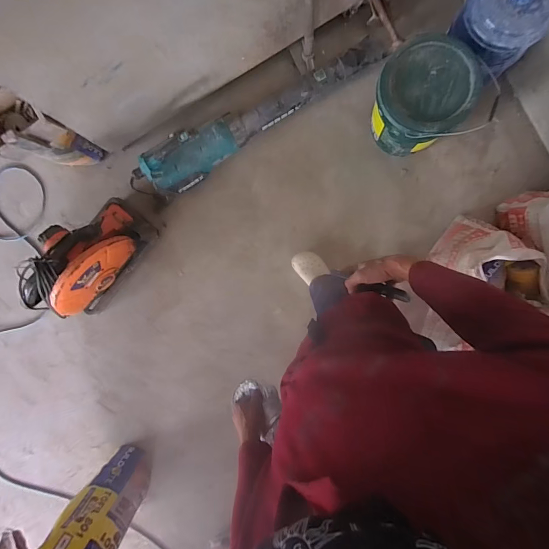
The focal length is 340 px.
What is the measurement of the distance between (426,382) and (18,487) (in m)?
1.966

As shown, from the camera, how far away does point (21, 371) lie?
4.877 feet

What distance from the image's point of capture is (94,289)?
124.2 cm

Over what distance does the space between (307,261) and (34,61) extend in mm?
1019

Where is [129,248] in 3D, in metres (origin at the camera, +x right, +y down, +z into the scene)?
(-0.540, -0.098, 1.286)

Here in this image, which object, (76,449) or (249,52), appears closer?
(249,52)

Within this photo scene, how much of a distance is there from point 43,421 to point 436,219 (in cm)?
186.3

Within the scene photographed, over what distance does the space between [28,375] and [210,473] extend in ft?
2.937

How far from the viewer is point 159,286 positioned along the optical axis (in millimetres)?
1441

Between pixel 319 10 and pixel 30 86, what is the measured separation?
95.9 centimetres

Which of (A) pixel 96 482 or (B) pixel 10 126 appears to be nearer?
(B) pixel 10 126

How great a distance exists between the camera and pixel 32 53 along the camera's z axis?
0.846m

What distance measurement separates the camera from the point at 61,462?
59.02 inches

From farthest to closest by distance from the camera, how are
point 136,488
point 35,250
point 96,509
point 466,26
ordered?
point 35,250 → point 136,488 → point 96,509 → point 466,26

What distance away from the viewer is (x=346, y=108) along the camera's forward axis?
1.347 meters

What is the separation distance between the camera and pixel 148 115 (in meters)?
1.247

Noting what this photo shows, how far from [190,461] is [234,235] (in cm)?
100.3

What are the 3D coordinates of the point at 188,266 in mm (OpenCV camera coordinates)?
(-362, -34, 1454)

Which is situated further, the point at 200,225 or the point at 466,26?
the point at 200,225

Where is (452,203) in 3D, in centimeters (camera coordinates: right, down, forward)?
(69.4, -27.5, 134.3)

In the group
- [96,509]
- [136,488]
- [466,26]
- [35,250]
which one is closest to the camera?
[466,26]

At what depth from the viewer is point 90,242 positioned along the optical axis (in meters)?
1.227

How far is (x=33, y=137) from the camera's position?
107.4 centimetres
